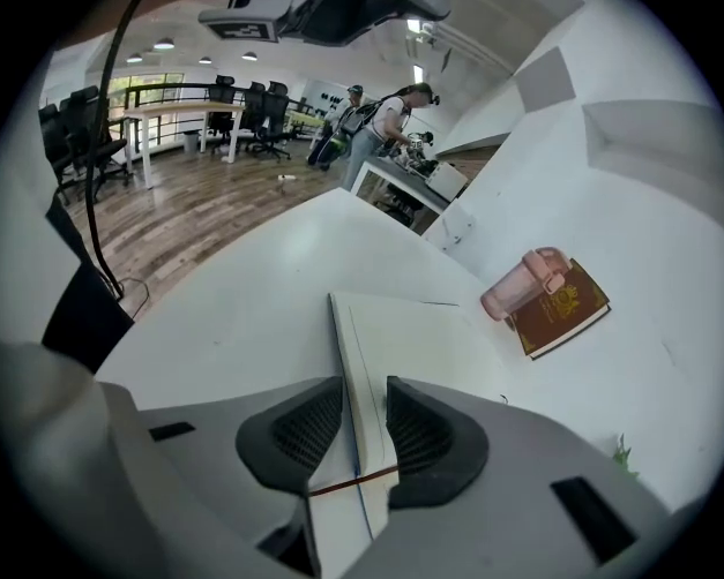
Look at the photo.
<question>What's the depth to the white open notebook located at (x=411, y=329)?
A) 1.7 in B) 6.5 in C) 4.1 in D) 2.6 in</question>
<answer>B)</answer>
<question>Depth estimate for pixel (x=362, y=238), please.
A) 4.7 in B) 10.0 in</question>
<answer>B)</answer>
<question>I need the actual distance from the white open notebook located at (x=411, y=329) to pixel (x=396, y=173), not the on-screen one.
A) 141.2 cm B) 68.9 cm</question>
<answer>A)</answer>
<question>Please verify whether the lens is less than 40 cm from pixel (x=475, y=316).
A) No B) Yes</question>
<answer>B)</answer>
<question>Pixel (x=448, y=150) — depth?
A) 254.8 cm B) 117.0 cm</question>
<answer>A)</answer>
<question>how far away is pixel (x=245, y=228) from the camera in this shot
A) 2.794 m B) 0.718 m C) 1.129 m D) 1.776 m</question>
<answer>C)</answer>
